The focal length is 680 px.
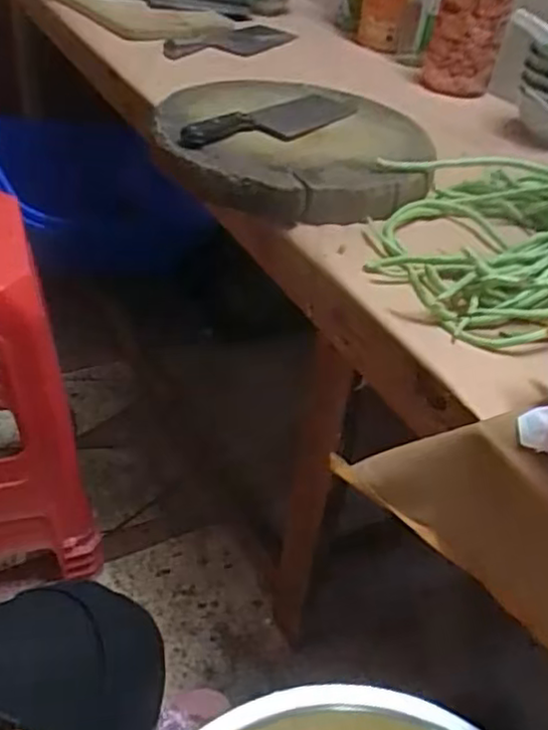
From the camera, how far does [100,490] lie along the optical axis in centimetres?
133.2

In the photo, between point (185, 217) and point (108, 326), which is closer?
point (185, 217)

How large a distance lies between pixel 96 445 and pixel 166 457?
15.7cm

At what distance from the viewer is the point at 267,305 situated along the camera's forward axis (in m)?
1.638

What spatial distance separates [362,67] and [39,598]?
1177 millimetres

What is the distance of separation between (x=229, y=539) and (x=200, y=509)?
0.085 metres

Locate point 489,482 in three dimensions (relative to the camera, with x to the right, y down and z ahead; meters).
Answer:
(0.167, 0.091, 0.522)

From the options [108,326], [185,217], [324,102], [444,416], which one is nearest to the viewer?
[444,416]

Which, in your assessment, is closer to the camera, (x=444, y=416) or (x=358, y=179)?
(x=444, y=416)

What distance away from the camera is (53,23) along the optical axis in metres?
1.355

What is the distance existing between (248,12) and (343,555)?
1.112 m

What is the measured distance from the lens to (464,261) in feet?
2.337

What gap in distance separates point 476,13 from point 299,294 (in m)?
0.705

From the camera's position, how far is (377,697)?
1.637 feet

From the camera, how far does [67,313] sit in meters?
1.715

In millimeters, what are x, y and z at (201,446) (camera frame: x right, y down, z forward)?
(-150, 170, 1394)

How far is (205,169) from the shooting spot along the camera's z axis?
30.41 inches

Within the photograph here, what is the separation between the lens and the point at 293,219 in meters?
0.790

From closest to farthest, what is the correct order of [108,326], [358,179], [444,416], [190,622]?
[444,416], [358,179], [190,622], [108,326]

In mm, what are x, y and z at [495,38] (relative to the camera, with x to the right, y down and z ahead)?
(383, -564, 1211)

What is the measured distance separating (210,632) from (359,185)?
0.771 meters

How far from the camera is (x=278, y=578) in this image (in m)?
1.194

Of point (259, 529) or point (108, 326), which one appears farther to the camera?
point (108, 326)
